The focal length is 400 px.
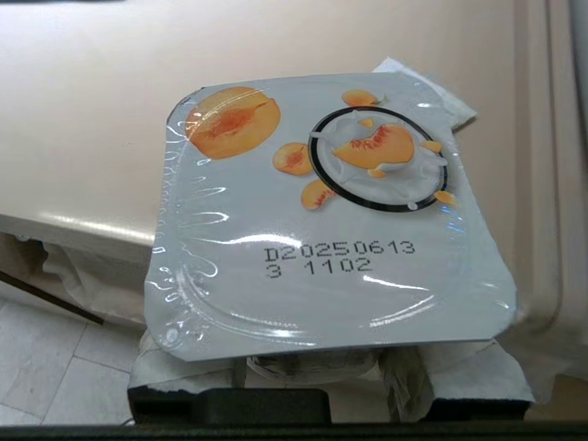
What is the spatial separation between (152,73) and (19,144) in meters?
0.150

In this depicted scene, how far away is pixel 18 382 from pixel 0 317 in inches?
8.46

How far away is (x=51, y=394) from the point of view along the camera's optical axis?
1.080 metres

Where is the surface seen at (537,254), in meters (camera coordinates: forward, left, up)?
(0.260, -0.153, -0.022)

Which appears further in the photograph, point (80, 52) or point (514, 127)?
point (80, 52)

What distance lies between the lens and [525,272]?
0.856 ft

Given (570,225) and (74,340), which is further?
(74,340)

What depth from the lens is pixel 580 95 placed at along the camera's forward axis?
1.059ft

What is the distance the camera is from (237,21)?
436mm

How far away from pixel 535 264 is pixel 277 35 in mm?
321

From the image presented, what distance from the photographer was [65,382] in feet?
3.569

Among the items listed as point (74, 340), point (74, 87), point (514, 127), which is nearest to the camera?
point (514, 127)

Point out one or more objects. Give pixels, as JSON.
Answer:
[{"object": "peach-printed foil lid", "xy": [331, 245]}]

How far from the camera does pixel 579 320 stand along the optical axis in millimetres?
256

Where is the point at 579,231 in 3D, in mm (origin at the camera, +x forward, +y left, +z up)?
(268, -184, -7)

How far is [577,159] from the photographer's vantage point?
29.1cm

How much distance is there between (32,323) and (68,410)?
11.41 inches

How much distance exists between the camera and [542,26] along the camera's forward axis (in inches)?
13.79
